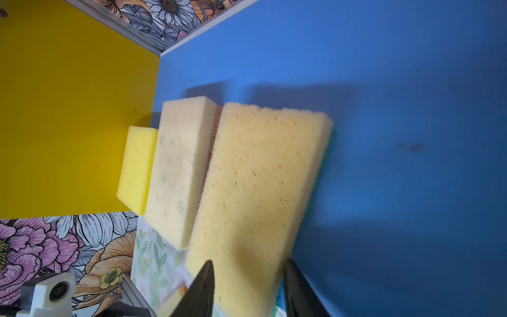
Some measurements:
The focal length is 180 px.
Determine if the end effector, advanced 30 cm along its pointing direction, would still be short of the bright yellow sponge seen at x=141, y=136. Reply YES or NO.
NO.
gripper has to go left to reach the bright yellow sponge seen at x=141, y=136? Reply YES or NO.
YES.
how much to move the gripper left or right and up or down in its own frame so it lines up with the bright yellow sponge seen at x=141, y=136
11.4 cm left, 2.9 cm up.
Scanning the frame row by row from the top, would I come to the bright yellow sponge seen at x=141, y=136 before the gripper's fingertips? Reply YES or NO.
YES.
